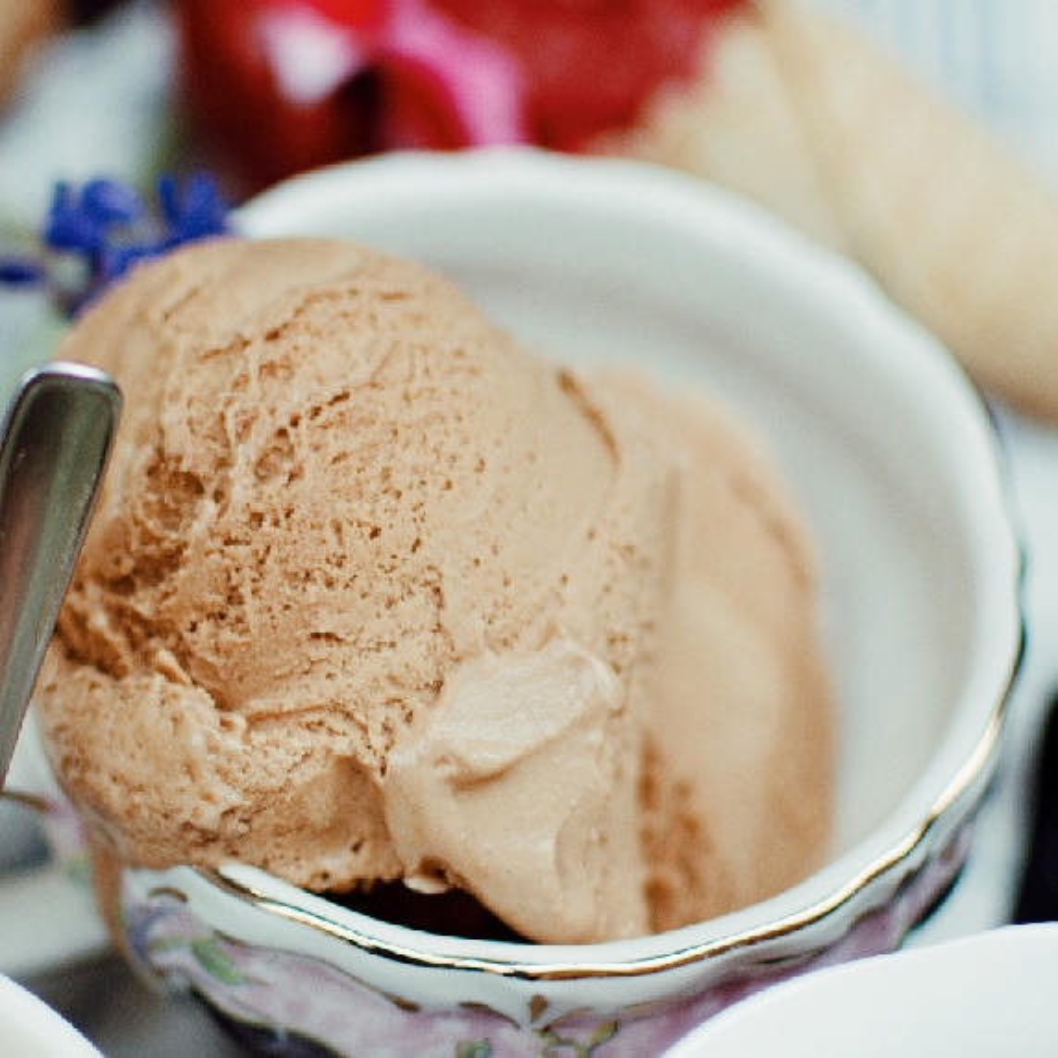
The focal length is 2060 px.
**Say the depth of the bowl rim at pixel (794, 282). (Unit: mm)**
234mm

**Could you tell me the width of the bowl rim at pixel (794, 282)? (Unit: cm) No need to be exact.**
10cm

